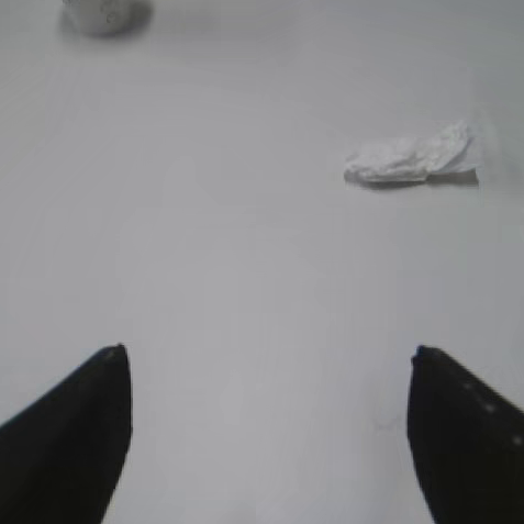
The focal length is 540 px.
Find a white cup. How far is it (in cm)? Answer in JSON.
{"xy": [96, 15], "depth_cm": 48.8}
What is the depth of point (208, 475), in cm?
31.1
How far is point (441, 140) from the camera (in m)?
0.43
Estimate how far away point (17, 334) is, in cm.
35.7
